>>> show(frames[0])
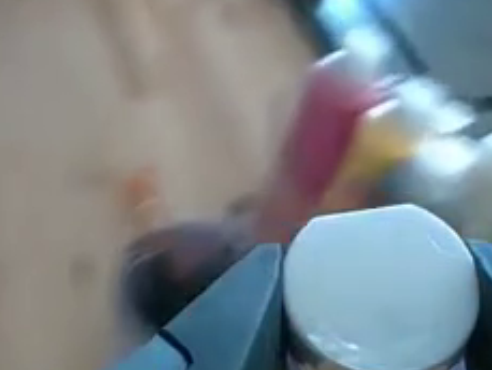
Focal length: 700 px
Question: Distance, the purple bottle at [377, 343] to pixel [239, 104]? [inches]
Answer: 21.0

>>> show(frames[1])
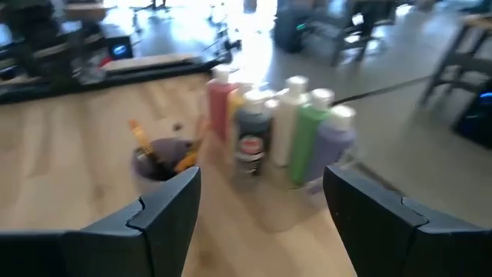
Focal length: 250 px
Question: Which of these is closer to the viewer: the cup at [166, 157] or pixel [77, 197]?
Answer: cup at [166, 157]

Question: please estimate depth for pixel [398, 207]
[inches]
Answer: 2.7

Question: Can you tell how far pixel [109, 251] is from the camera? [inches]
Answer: 1.8

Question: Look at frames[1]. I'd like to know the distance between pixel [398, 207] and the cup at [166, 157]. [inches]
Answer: 11.1

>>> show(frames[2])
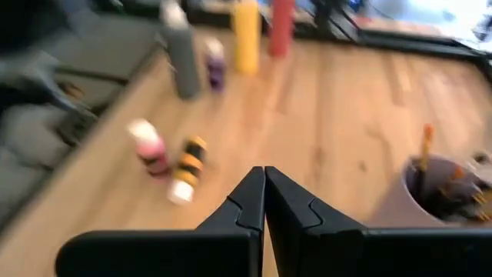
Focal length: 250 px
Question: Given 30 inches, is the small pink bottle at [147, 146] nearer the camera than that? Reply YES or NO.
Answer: YES

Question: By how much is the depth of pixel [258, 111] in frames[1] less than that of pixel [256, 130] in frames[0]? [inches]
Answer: 10.3

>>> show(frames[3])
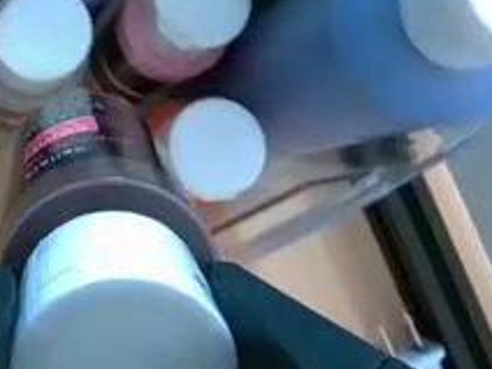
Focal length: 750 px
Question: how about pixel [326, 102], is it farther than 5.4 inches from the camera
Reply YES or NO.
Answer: YES

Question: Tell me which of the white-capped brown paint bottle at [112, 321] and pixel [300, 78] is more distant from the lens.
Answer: pixel [300, 78]

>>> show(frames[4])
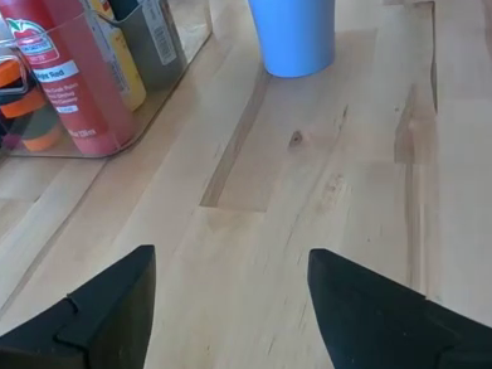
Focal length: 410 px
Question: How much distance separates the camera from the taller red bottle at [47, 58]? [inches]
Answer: 9.6

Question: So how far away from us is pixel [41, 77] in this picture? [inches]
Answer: 10.0

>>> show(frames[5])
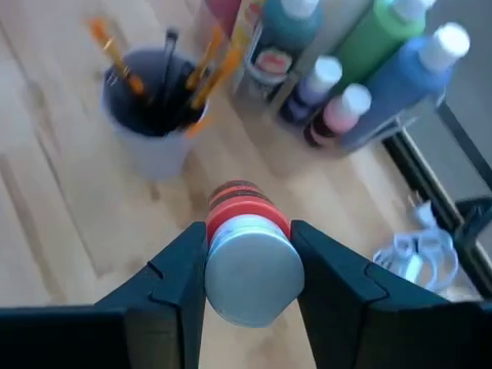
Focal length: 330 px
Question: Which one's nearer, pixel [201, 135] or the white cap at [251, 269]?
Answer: white cap at [251, 269]

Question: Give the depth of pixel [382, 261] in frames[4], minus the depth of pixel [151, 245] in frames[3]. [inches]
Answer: 4.3

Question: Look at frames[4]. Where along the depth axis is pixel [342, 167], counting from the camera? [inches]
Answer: 10.1

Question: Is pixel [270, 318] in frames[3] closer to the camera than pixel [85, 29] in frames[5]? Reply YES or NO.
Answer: YES

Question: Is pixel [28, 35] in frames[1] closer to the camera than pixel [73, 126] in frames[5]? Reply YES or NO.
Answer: NO

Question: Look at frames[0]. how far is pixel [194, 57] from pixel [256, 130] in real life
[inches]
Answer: 4.1

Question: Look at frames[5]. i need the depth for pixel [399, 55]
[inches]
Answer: 11.5

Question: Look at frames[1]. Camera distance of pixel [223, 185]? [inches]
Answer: 16.8

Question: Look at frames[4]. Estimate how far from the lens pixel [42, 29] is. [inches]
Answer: 9.2

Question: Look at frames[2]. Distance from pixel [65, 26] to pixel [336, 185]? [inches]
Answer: 30.3

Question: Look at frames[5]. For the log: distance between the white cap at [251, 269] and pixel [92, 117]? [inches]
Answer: 12.8

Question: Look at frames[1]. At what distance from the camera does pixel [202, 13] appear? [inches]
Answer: 176.3

